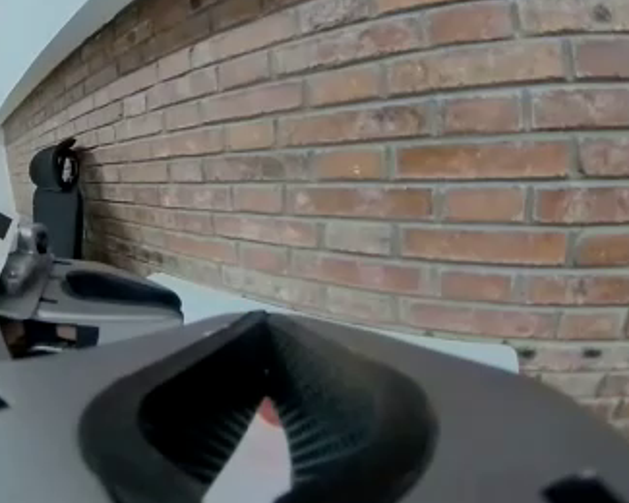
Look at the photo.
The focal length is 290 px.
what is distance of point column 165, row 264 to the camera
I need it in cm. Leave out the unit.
71.5

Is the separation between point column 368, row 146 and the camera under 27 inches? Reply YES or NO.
YES.

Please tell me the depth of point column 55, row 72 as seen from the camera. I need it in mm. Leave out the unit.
699

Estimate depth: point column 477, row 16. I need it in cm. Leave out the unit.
26.7

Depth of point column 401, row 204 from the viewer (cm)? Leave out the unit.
41.1

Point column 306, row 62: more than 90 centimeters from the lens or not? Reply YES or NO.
NO.

